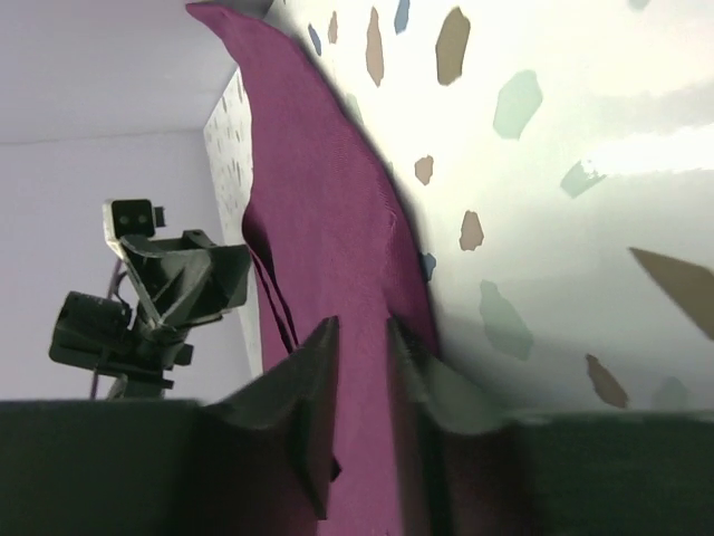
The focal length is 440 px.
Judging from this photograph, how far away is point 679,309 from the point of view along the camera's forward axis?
63 millimetres

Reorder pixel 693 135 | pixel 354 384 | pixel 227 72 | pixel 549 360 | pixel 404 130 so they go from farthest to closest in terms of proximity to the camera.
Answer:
1. pixel 227 72
2. pixel 354 384
3. pixel 404 130
4. pixel 549 360
5. pixel 693 135

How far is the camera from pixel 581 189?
7.4 centimetres

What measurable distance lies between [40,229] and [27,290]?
0.094 m

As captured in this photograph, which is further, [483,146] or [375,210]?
[375,210]

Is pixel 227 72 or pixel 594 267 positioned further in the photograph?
pixel 227 72

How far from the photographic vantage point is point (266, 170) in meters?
0.275

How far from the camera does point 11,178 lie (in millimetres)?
614

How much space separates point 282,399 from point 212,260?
0.934 ft

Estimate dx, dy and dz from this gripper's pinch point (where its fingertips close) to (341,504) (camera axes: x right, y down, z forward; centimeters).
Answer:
(-1.0, 9.5, 6.6)

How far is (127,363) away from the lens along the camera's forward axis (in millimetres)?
450

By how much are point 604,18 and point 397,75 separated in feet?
0.209

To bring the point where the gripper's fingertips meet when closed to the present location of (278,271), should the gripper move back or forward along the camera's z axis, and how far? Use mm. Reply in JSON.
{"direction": "forward", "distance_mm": 148}

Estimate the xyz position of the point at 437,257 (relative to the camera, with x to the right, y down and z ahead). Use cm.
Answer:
(2.0, -0.5, 12.0)

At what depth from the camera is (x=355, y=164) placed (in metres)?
0.148

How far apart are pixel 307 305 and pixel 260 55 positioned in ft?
0.428

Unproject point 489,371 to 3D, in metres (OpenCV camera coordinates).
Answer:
(0.031, 0.024, 0.109)

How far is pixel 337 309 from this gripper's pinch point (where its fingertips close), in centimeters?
4.6

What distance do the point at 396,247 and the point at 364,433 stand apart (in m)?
0.089

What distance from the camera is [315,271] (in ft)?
0.723

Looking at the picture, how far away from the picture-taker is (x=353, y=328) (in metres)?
0.177

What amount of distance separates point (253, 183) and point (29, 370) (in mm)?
598

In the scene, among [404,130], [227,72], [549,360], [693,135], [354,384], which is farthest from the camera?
[227,72]

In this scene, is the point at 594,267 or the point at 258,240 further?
the point at 258,240

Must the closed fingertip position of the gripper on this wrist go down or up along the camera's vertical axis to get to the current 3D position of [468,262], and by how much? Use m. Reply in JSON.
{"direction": "up", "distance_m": 0.021}

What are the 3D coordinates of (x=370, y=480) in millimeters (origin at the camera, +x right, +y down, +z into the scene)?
(2, 85, 181)

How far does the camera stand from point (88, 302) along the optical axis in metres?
0.432
